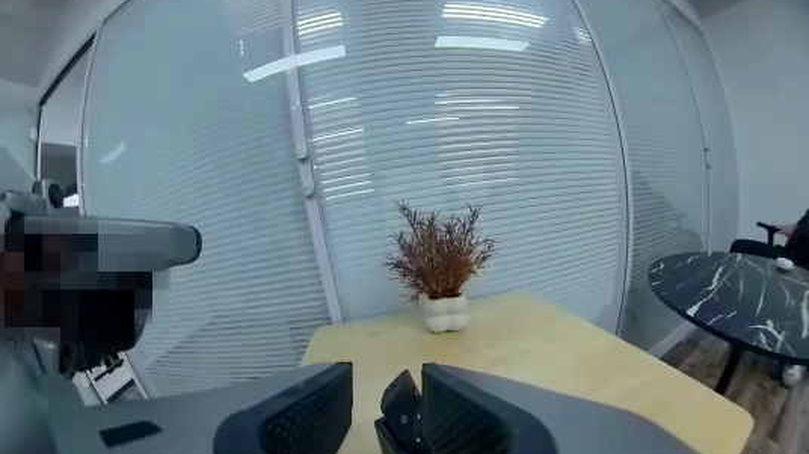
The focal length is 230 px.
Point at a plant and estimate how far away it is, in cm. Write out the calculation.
Location: (441, 252)
Edge pixels: (398, 251), (493, 255)
Apparent size = √((493 - 398)² + (255 - 251)²) = 95 px
Physical size ≈ 20.1 cm
Depth = focal length × physical size / apparent size = 230 × 20.1 / 95 = 48.7 cm
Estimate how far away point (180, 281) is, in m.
0.605
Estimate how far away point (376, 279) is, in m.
0.629
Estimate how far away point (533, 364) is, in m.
0.322
